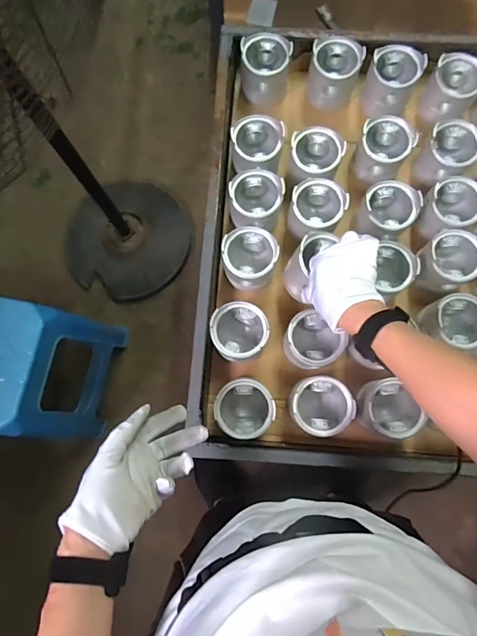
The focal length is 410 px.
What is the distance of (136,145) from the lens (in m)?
1.443

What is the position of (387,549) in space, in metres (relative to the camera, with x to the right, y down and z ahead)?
(0.123, 0.191, 0.340)

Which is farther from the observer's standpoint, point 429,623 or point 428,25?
point 428,25

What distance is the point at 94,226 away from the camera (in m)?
1.295

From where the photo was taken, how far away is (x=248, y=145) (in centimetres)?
71.7

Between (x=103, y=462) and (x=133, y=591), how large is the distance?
918mm

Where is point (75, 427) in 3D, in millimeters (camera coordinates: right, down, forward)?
(-413, 277, 1048)

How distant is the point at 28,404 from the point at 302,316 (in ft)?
2.040

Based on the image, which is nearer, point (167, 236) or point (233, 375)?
point (233, 375)

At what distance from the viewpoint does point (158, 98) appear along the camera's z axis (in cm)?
148.2

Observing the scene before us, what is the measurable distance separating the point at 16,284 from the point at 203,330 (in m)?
1.090

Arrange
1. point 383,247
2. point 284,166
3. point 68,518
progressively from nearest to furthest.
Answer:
point 68,518 → point 383,247 → point 284,166

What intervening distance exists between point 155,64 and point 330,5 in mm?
637

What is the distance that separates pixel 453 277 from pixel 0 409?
0.885 metres

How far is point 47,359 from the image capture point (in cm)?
90.0

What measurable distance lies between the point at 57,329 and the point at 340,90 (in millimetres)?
765

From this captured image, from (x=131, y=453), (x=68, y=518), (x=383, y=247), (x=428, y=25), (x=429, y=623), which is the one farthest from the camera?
(x=428, y=25)

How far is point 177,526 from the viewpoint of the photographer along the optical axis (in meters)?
1.234

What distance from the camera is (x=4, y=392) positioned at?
2.799 feet

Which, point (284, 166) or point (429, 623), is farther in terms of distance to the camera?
point (284, 166)

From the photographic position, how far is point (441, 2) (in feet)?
4.024

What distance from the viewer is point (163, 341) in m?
1.357

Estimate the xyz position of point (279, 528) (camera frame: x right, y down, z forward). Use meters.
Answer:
(0.040, 0.202, 0.395)
